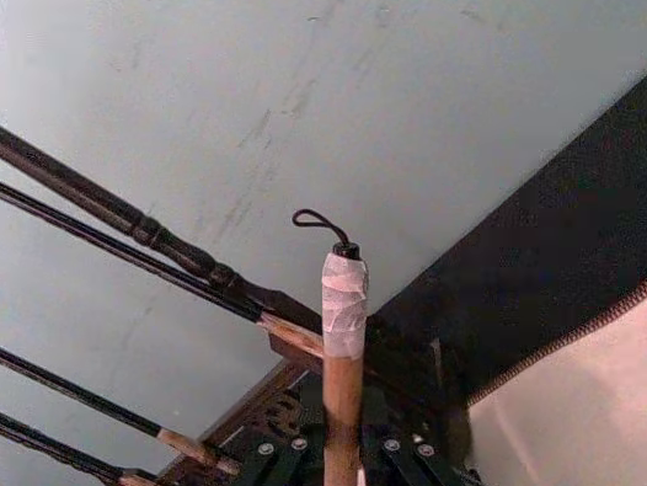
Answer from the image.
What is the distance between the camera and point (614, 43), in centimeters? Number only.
29.8
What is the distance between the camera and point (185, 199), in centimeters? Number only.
40.5
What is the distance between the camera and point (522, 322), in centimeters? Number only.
28.0
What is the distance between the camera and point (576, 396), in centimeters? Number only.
22.1
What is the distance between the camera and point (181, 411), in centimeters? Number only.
59.7
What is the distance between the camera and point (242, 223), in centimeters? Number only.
41.2
